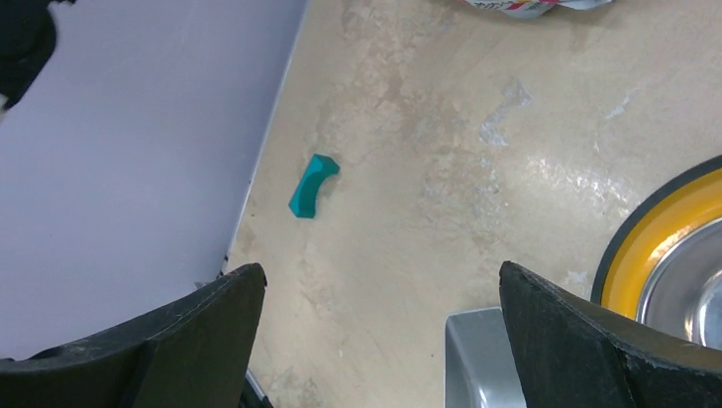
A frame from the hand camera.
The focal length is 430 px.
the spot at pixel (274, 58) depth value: 25.4 inches
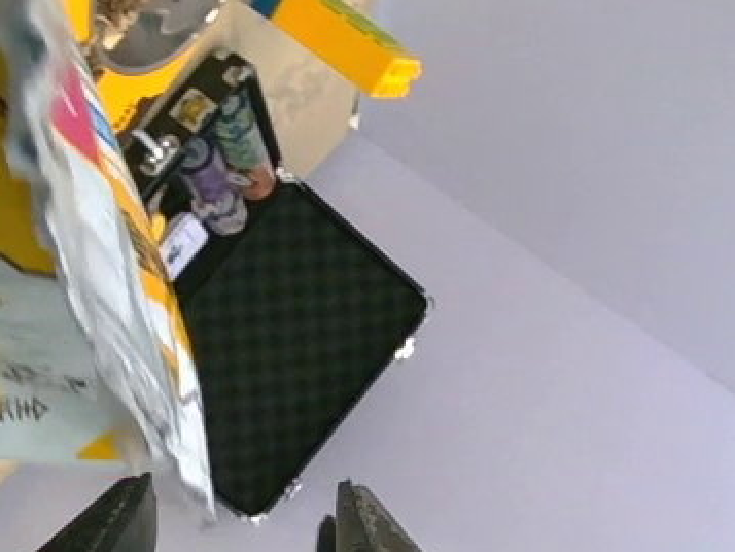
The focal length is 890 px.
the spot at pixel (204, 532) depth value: 35.1 inches
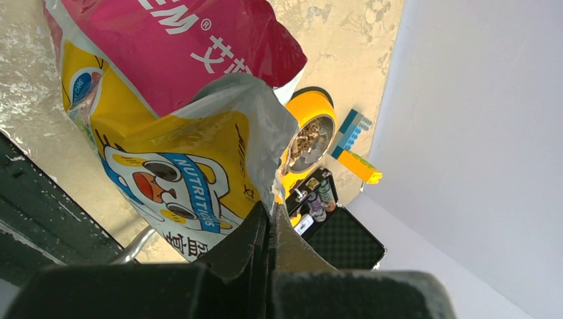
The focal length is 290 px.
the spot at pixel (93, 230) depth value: 15.8 inches
